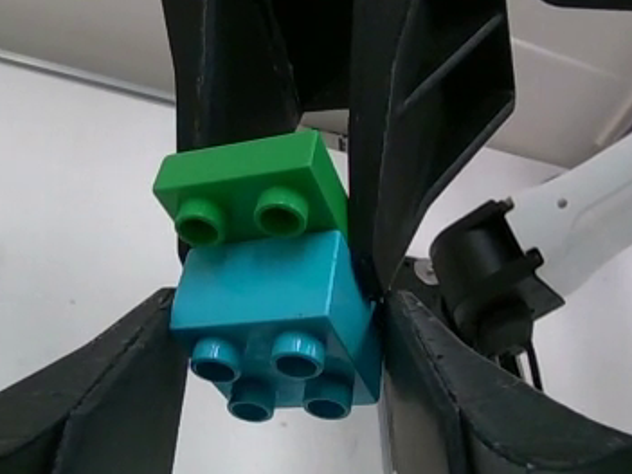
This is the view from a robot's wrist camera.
the teal brick located at (269, 312) to the point at (53, 130) straight line: 53.3 centimeters
the point at (553, 328) to the point at (600, 364) straight line: 5.2 centimeters
the point at (442, 105) to the point at (89, 424) straight line: 11.9 centimeters
the point at (274, 150) to the point at (272, 336) straight line: 3.3 centimeters
viewer distance to the point at (274, 150): 12.3 centimeters
the point at (53, 130)/the teal brick located at (269, 312) farther from lens: the point at (53, 130)
